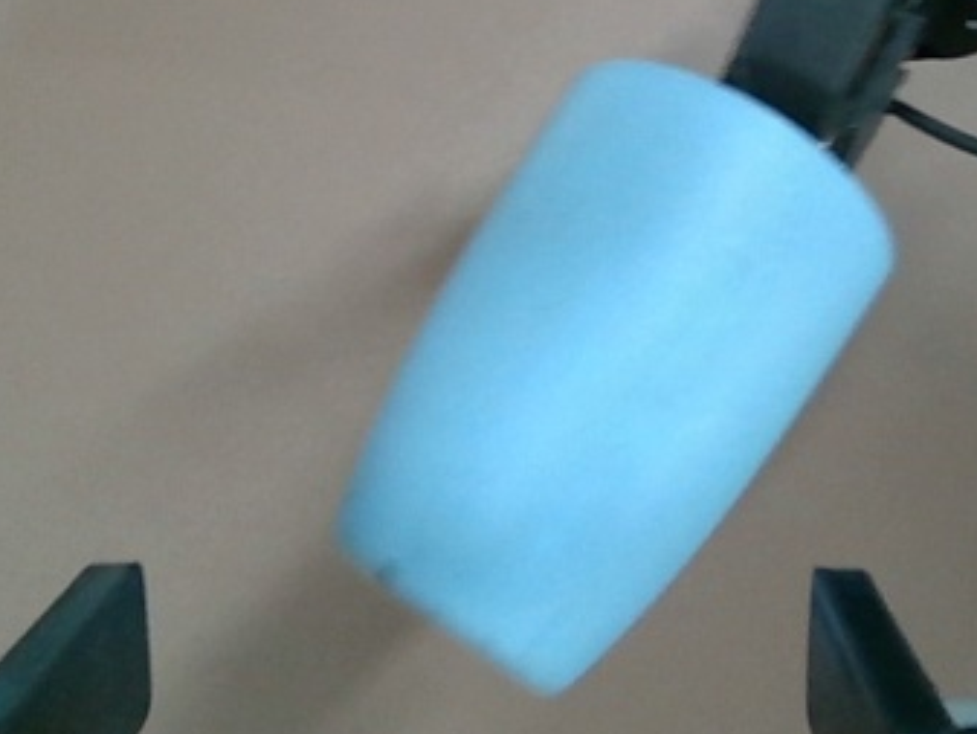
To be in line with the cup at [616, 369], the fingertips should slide 23mm to the right.
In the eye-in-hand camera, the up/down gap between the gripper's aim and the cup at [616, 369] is 29mm up.
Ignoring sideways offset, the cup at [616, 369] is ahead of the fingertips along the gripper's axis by 44mm.
